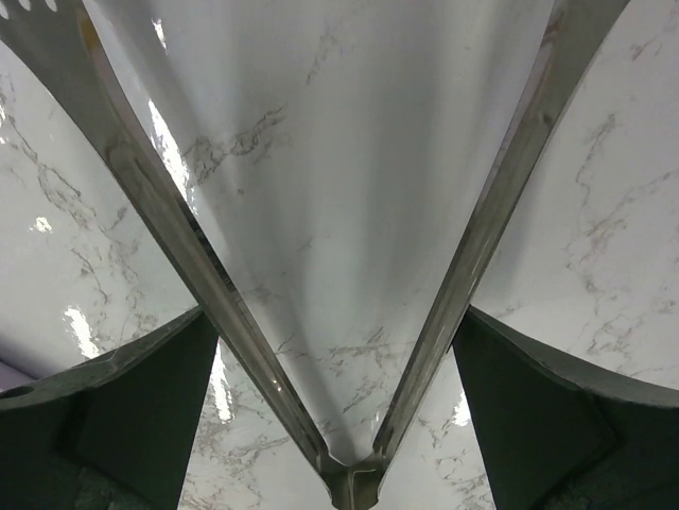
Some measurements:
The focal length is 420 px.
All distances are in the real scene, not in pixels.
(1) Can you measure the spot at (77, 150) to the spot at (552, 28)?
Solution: 14.0 cm
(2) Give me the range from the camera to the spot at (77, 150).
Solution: 12.6 cm
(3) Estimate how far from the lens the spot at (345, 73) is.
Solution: 11.4 cm
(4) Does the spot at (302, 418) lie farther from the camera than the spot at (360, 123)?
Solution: yep
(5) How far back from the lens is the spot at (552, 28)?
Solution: 10.7 cm
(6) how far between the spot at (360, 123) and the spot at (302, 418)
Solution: 13.2 cm
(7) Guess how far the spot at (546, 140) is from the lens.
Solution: 12.3 cm
